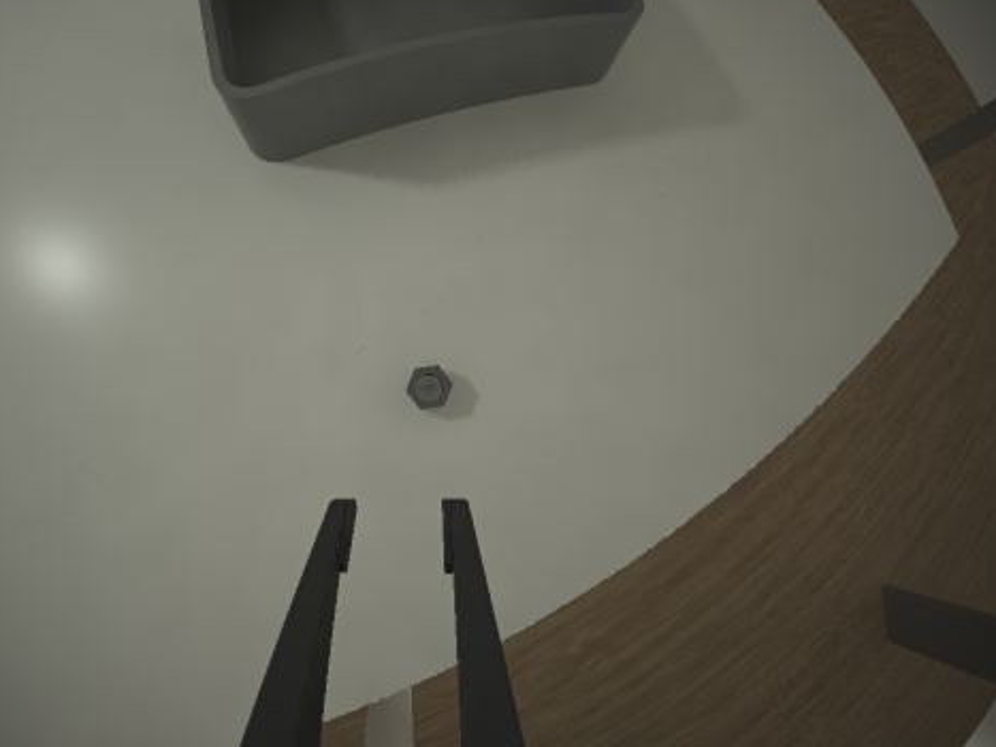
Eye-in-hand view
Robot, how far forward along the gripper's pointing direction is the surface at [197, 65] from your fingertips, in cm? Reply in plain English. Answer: About 20cm.
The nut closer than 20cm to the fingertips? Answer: Yes.
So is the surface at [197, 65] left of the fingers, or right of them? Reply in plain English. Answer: Confirmed: left.
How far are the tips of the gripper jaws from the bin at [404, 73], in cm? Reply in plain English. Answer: I'd put it at 19cm.
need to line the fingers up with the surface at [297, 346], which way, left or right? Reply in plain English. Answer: Left, I think.
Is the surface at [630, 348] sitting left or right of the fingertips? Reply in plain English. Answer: I'm going with right.
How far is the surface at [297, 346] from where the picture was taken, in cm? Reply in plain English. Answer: 23cm from the camera.
